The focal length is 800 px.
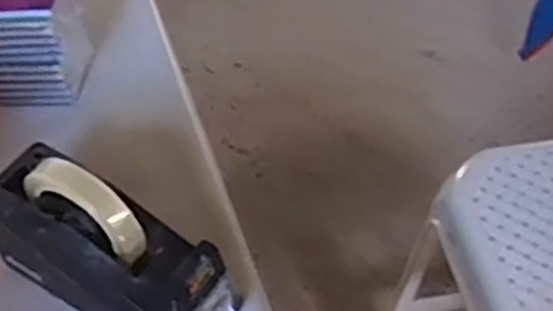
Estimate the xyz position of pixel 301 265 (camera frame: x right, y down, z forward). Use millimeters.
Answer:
(49, 224, 1646)

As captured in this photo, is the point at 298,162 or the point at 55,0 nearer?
the point at 55,0

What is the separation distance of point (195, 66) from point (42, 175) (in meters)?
1.429

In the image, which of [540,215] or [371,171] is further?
[371,171]

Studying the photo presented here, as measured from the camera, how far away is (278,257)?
1.651 m

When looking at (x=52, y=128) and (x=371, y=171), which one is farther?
(x=371, y=171)

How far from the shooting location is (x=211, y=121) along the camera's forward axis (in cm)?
186.0

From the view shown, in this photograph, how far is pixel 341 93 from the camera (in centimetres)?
188.2

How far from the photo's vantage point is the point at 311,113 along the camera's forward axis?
73.25 inches

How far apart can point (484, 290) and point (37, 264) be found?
53.3cm

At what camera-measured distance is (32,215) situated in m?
0.596

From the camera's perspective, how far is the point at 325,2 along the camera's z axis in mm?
2089

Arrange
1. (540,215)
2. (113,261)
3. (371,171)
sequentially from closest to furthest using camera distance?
(113,261), (540,215), (371,171)

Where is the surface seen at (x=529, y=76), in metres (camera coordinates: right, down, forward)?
(0.578, -0.183, 1.891)

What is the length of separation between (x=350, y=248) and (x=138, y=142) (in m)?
0.988

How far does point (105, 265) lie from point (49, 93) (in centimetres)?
26.6

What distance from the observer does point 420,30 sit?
1.941 meters

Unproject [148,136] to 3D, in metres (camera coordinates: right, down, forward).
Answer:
(-0.124, -0.018, 0.765)

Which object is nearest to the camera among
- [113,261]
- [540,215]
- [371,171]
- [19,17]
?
[113,261]

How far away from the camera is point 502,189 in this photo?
100.9 centimetres

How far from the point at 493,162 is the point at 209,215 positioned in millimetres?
481

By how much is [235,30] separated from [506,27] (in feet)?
2.157

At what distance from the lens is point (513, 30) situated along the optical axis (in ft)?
6.324
